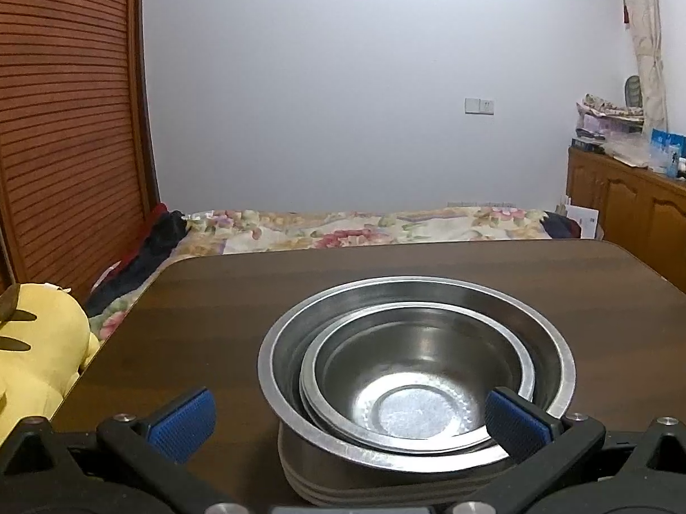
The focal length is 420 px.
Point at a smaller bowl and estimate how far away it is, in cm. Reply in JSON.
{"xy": [398, 377], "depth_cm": 27.8}
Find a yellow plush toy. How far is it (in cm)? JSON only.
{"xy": [13, 367], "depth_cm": 49.9}
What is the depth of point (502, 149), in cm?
220.3
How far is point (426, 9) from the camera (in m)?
1.855
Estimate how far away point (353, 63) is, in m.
1.992
